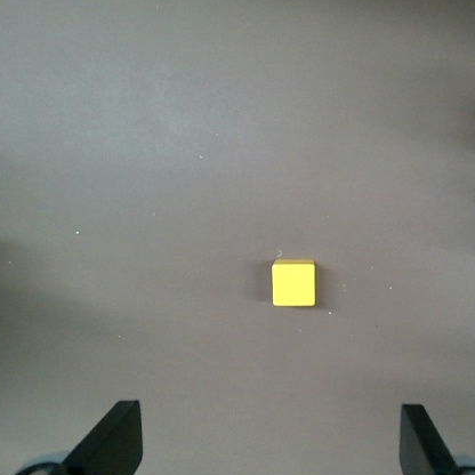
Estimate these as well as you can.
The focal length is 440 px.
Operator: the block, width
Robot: Approx. 5.3 centimetres.
